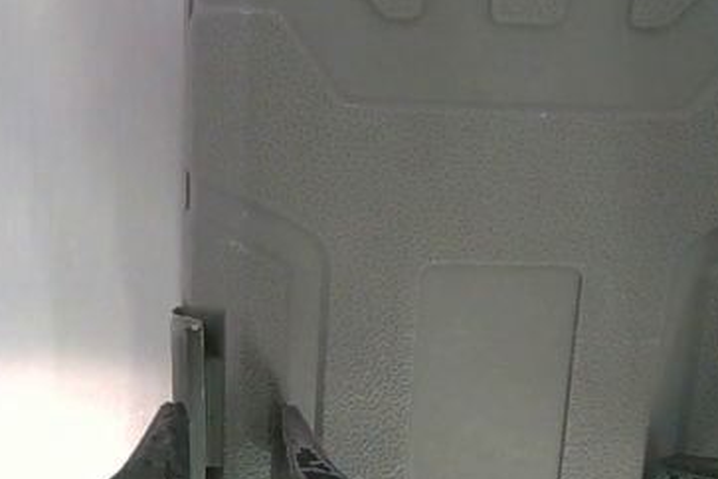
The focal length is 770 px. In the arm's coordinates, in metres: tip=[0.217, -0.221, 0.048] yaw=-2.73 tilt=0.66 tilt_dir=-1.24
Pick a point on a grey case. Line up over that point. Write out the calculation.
Grey case: at (491, 123)
Where the gripper would land: (233, 428)
Offset right in the picture ≈ 0.045 m
Offset up in the picture ≈ 0.057 m
Picture right, in the arm's axes = (cos(yaw), sin(yaw)) = (cos(-2.73), sin(-2.73)) = (-0.916, -0.400)
Picture up, in the arm's axes = (-sin(yaw), cos(yaw)) = (0.400, -0.916)
Move = offset right · picture right + offset up · picture up = 0.045 · (-0.916, -0.400) + 0.057 · (0.400, -0.916) = (-0.018, -0.070) m
Goal = tip + move = (0.217, -0.221) + (-0.018, -0.070) = (0.199, -0.291) m
Length of the move = √((-0.018)² + (-0.070)²) = 0.072 m
Lined up already (within 0.02 m)? 0.072 ≥ 0.02, so no
